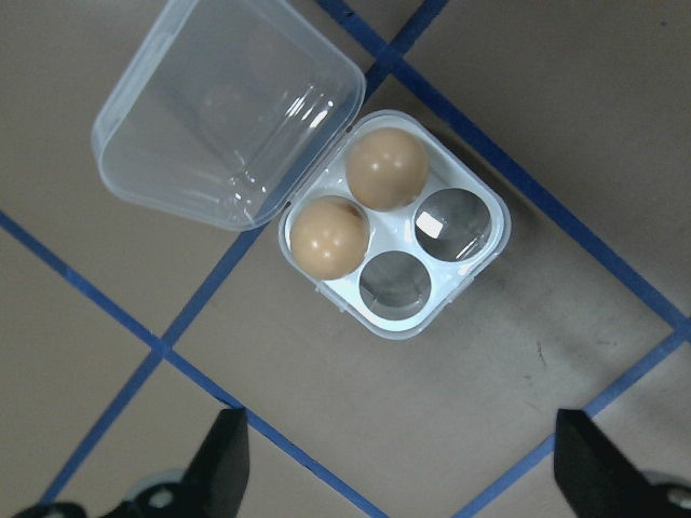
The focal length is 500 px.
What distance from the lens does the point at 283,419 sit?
355 mm

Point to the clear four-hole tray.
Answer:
(465, 270)

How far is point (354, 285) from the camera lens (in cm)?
28.6

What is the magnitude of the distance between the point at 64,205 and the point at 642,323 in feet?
1.226

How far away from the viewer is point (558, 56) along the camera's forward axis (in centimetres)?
26.9

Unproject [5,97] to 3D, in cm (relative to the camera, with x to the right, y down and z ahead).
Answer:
(-21.3, -10.0, 30.8)

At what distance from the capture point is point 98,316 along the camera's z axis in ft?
1.135

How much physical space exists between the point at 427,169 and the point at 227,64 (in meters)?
0.133

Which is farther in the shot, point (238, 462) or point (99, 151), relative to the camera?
point (99, 151)

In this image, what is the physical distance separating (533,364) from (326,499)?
7.14 inches

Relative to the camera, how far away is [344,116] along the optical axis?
288mm

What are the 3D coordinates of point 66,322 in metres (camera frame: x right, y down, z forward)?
(-0.199, 0.044, 0.350)

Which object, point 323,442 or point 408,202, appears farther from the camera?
point 323,442

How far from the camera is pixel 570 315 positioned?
310 millimetres

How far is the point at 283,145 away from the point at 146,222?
0.345 feet

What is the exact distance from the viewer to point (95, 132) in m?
0.302

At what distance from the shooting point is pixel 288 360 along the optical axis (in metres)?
0.341

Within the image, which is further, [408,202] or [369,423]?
[369,423]
